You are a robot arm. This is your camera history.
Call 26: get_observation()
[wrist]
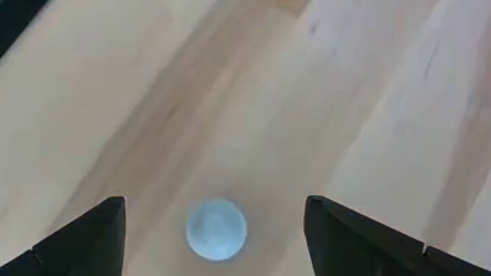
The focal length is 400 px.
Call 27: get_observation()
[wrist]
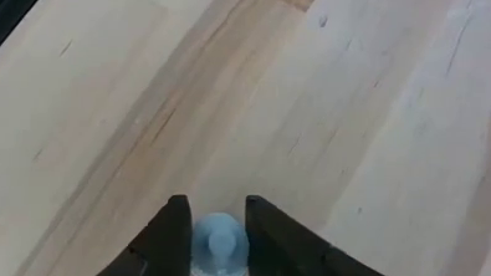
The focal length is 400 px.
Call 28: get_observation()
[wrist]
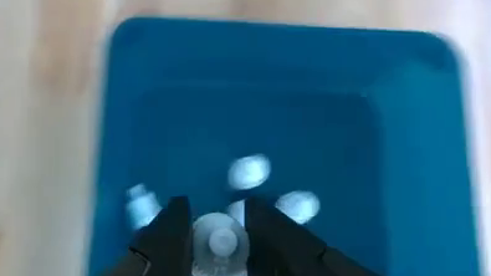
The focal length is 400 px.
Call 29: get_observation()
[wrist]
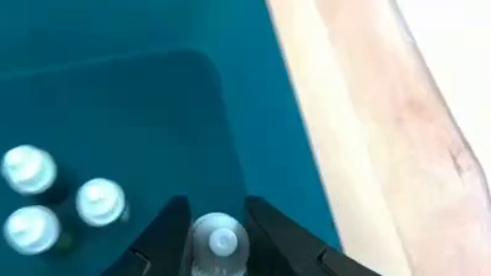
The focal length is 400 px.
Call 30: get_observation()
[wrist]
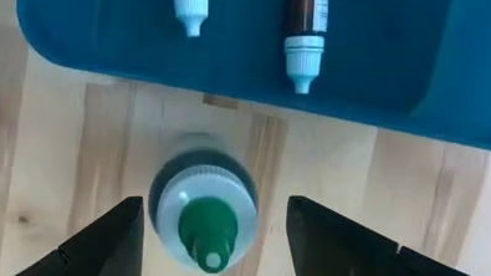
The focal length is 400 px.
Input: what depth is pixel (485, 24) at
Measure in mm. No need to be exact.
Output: ~199 millimeters.
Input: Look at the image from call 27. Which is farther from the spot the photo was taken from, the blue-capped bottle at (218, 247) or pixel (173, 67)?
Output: Pixel (173, 67).
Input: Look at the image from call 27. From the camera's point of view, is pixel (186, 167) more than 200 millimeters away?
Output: No.
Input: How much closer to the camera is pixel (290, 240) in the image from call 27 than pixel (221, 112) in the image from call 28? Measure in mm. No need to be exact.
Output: 187 millimeters.
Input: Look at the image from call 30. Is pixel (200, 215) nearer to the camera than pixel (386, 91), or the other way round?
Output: Pixel (200, 215).
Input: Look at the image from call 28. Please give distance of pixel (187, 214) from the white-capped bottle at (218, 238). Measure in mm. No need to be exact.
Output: ~12 millimeters.
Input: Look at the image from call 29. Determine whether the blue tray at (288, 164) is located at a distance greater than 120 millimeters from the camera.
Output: Yes.
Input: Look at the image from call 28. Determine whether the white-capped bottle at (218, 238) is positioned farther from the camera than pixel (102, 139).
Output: No.
